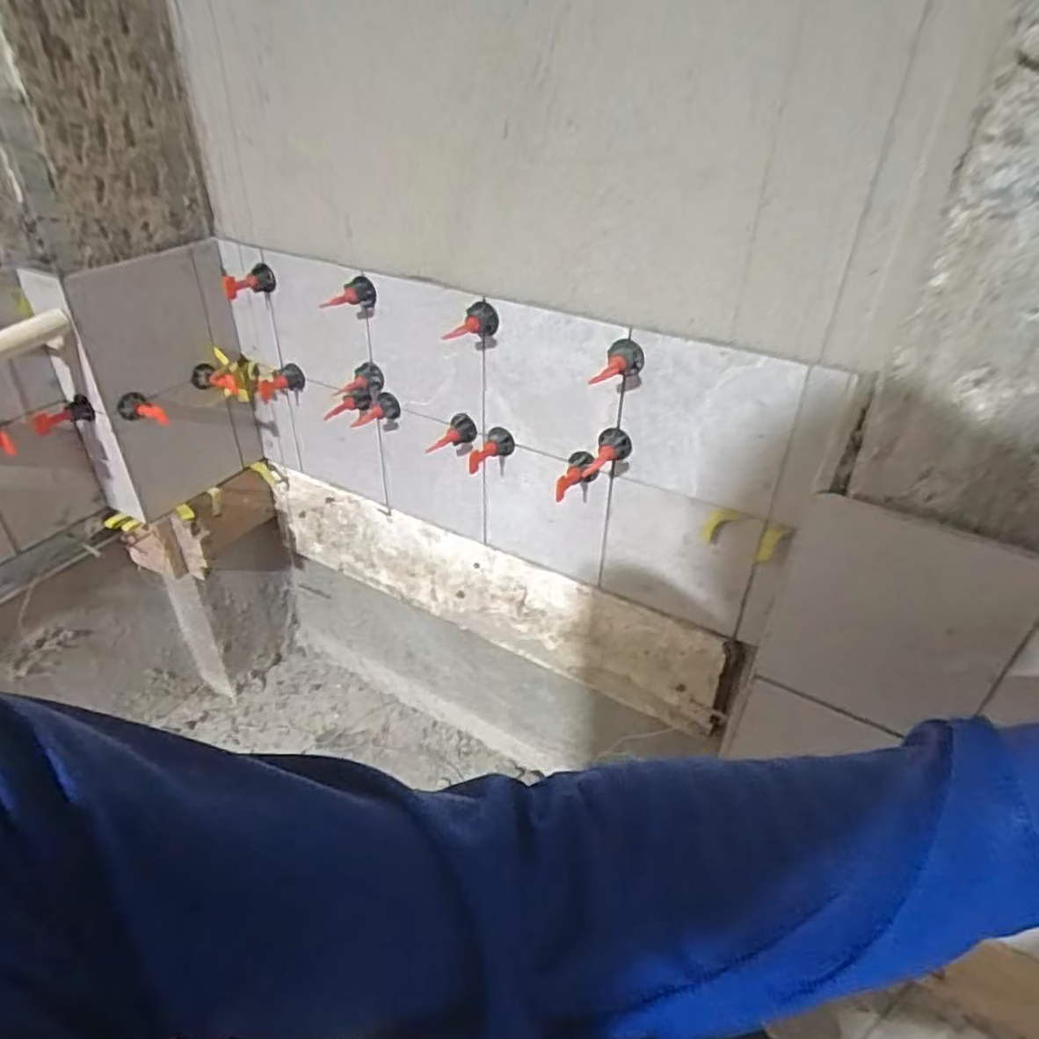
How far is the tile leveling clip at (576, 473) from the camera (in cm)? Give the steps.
Edges: (554, 489), (594, 458)
Real span: about 4.9 cm
Span in pixels = sqrt((594 - 554)^2 + (489 - 458)^2) = 51 px
Focal length: about 680 px
Distance from the camera = focal length * real span / span in pixels = 680 * 4.9 / 51 = 65.3 cm
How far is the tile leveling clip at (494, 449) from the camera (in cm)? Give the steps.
Edges: (468, 460), (514, 438)
Real span: about 5.3 cm
Span in pixels = sqrt((514 - 468)^2 + (460 - 438)^2) = 51 px
Distance from the camera = focal length * real span / span in pixels = 680 * 5.3 / 51 = 70.7 cm
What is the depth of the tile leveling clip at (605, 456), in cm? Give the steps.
Edges: (611, 427), (590, 479)
Real span: about 5.3 cm
Span in pixels = sqrt((611 - 590)^2 + (479 - 427)^2) = 56 px
Distance from the camera = focal length * real span / span in pixels = 680 * 5.3 / 56 = 64.4 cm
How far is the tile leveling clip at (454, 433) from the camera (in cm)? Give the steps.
Edges: (462, 413), (429, 453)
Real span: about 5.6 cm
Span in pixels = sqrt((462 - 429)^2 + (453 - 413)^2) = 52 px
Distance from the camera = focal length * real span / span in pixels = 680 * 5.6 / 52 = 73.2 cm
